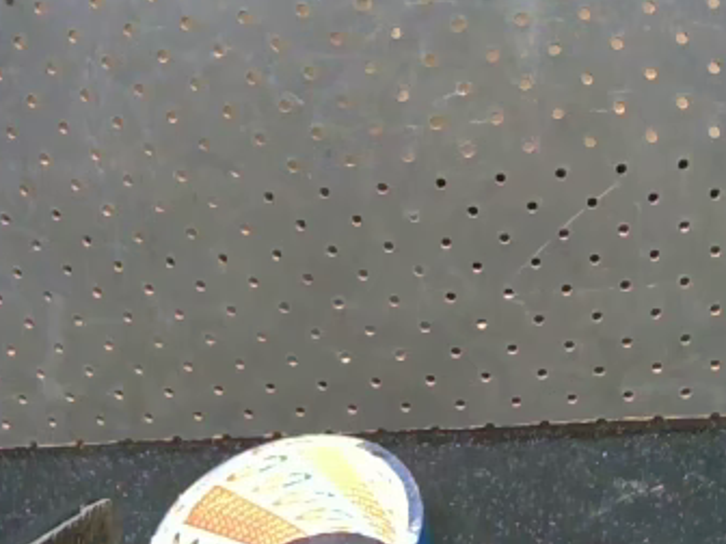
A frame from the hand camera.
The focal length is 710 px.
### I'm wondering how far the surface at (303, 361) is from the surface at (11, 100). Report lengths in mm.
175 mm

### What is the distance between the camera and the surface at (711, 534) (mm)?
256 mm

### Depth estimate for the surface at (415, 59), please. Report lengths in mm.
296 mm

